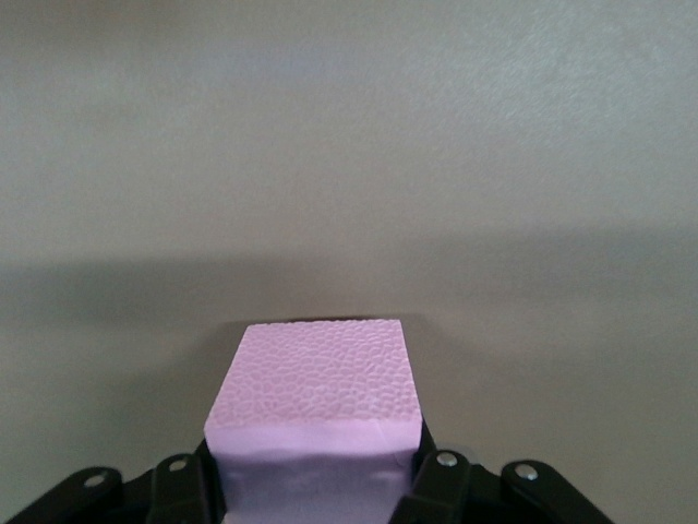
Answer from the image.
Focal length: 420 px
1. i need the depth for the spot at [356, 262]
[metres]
0.185 metres
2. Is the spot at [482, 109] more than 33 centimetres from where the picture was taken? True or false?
False
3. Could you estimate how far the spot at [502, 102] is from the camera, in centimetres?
17.3 centimetres
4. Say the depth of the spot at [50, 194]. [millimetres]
176 millimetres
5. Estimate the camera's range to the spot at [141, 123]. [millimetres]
169 millimetres
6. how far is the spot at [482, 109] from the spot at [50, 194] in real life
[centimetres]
18.4 centimetres
